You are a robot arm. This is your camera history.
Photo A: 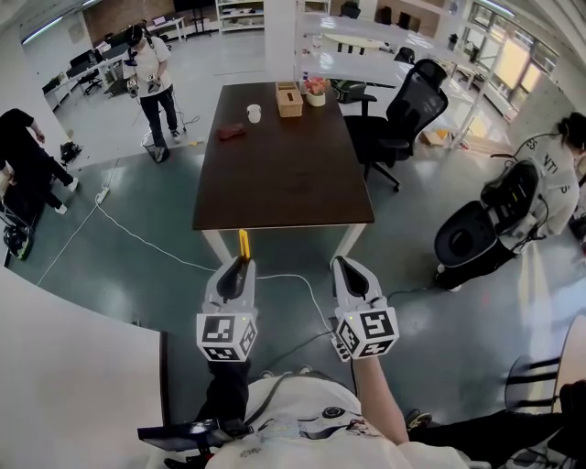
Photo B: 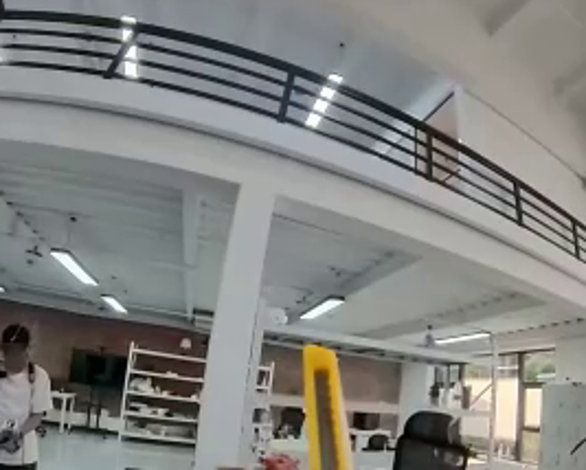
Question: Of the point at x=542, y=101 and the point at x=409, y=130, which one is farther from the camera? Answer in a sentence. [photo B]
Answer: Between the point at x=409, y=130 and the point at x=542, y=101, the object deeper in the scene is the point at x=542, y=101.

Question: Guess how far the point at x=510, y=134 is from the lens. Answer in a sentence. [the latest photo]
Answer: The range from the camera to the point at x=510, y=134 is 13.0 feet.

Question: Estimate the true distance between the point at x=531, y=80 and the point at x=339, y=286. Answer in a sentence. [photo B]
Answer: The distance separating the point at x=531, y=80 and the point at x=339, y=286 is roughly 14.1 feet.

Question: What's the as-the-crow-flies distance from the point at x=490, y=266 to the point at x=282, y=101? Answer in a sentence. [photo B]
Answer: Going straight from the point at x=490, y=266 to the point at x=282, y=101 covers 6.8 feet.

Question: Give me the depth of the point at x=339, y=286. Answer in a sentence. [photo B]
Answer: The point at x=339, y=286 lies at roughly 13.2 feet from the camera.

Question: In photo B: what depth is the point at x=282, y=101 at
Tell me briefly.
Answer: The depth of the point at x=282, y=101 is 8.4 feet.

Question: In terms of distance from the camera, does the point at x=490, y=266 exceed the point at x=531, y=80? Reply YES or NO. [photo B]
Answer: NO

